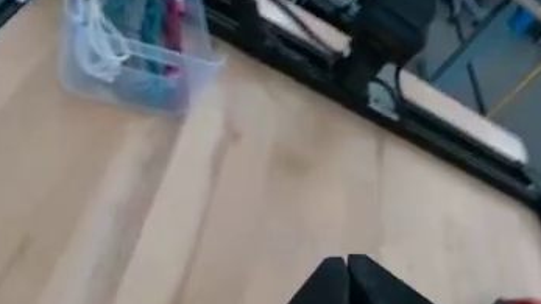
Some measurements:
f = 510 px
### From this vantage point, how far off is the spot at pixel (306, 293)? (Unit: centimetres) Reply in plain English.
Approximately 8.2 centimeters.

### From this vantage point, how far off is the spot at pixel (406, 91)? (Unit: centimetres) Reply in plain English.
Approximately 78.1 centimeters.

### From this vantage point, how far off is the spot at pixel (67, 197)? (Unit: centimetres) Reply in plain English.
Approximately 39.5 centimeters.

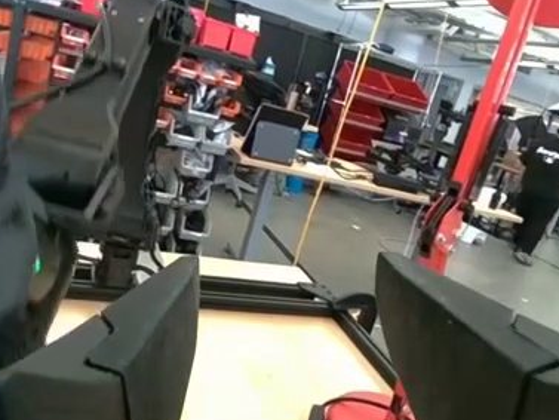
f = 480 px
### From this vantage point, how far off is the spot at pixel (495, 134)? (Unit: centimetres) Reply in plain English.
Approximately 39.0 centimeters.

### From this vantage point, how far off is the spot at pixel (25, 293)? (Unit: centimetres) Reply in plain English.
Approximately 22.5 centimeters.

### From this vantage point, how far off is the spot at pixel (267, 399)? (Unit: centimetres) Reply in plain English.
Approximately 57.3 centimeters.

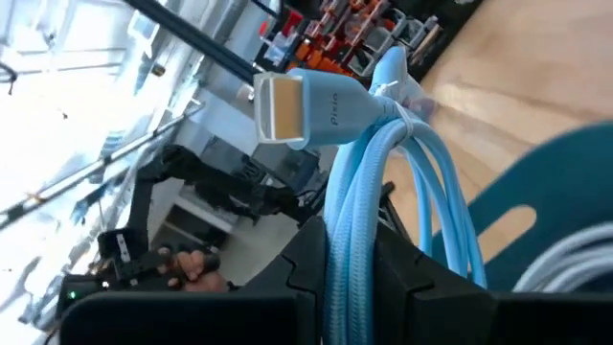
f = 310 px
### From this vantage point, how far off is the spot at pixel (47, 51)? (Unit: centimetres) Reply in plain English.
Approximately 286.7 centimeters.

### From this vantage point, how far off is the spot at pixel (559, 224)? (Unit: centimetres) Reply in plain English.
Approximately 19.5 centimeters.

### From this vantage point, how far off is the spot at pixel (16, 125)? (Unit: centimetres) Reply in plain English.
Approximately 276.4 centimeters.

